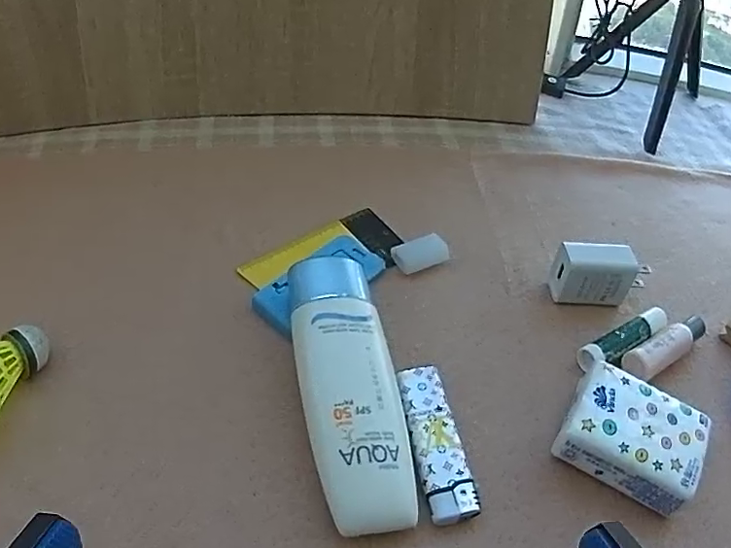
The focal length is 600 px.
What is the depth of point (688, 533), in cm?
25.3
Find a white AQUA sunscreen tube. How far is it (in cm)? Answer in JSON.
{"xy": [348, 400], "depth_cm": 26.7}
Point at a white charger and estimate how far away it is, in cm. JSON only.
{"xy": [593, 274], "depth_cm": 32.4}
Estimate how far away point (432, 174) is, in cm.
42.0
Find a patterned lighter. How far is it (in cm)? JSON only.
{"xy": [437, 445], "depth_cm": 27.4}
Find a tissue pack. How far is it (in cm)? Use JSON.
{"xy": [630, 437], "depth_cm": 25.6}
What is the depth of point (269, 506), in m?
0.264
